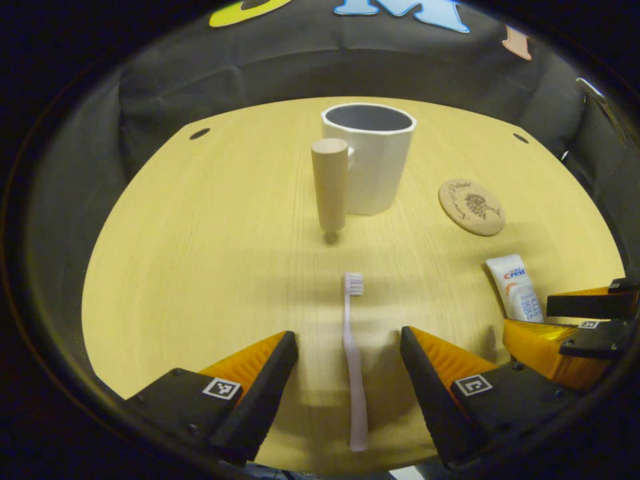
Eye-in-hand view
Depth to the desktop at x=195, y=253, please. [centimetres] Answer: Approx. 20.8 cm.
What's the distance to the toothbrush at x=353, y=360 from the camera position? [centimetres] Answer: Approx. 13.4 cm.
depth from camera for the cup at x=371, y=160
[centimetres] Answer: Approx. 15.6 cm.
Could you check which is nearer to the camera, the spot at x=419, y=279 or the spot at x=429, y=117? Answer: The spot at x=419, y=279.
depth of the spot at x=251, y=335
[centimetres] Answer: Approx. 15.6 cm.
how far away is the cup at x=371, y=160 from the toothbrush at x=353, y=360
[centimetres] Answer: Approx. 17.7 cm.
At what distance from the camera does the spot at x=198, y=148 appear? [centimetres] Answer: Approx. 36.1 cm.
